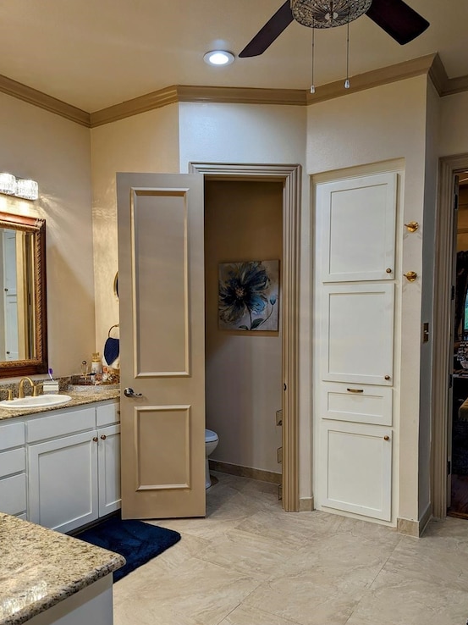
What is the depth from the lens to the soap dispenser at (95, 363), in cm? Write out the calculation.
Opposite edges: (97, 352), (95, 374)
Physical size across the line of sight ≈ 16.2 cm
Apparent size = √((97 − 95)² + (374 − 352)²) = 22 px
Focal length ≈ 490 px
Distance from the camera = focal length × physical size / apparent size = 490 × 16.2 / 22 = 360.8 cm
